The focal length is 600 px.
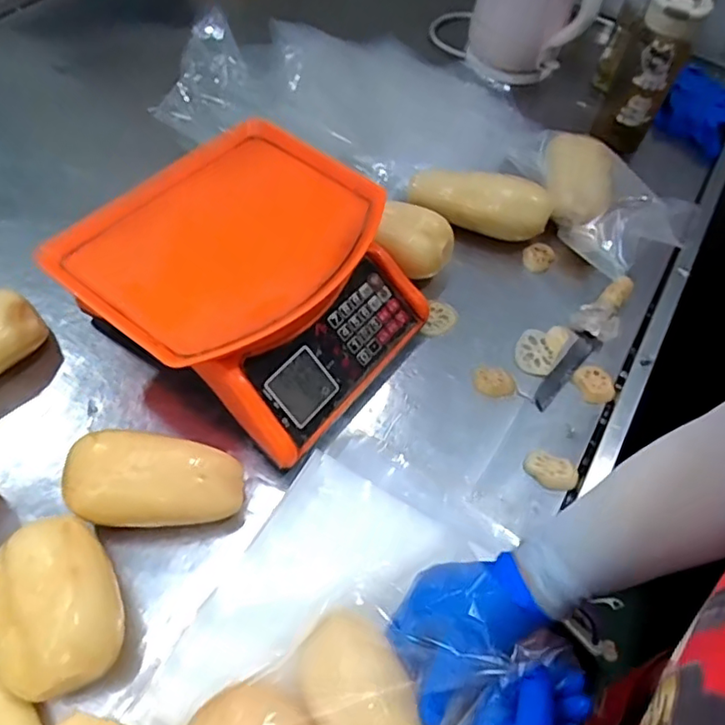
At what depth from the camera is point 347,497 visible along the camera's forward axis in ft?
1.745

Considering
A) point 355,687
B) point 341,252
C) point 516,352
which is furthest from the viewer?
point 516,352

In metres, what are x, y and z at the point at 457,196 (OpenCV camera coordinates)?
(0.113, -0.197, 0.707)

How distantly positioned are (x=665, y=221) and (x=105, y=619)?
0.655m

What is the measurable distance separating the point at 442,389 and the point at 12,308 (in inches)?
16.80

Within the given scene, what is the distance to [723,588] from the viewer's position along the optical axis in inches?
10.97

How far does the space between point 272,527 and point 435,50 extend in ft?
2.795

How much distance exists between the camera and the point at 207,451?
1.659 ft

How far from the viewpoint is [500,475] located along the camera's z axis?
568 millimetres

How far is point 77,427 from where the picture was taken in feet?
1.838

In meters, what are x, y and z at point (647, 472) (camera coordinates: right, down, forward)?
(0.202, 0.078, 0.420)

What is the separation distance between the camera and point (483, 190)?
69.7cm

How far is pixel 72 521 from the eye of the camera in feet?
1.530

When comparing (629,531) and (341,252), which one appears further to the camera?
(341,252)

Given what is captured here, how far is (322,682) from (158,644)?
157mm

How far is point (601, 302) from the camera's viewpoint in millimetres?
655

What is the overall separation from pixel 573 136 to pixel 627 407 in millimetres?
365

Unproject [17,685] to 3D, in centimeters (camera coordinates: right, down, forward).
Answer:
(-23.6, 22.0, 40.6)

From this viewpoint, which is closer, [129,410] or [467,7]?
[129,410]

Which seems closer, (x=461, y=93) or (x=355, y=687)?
(x=355, y=687)

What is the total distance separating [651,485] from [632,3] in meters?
0.835

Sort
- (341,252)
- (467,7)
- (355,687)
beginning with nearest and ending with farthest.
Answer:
(355,687)
(341,252)
(467,7)

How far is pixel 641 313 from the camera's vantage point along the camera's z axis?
682 mm
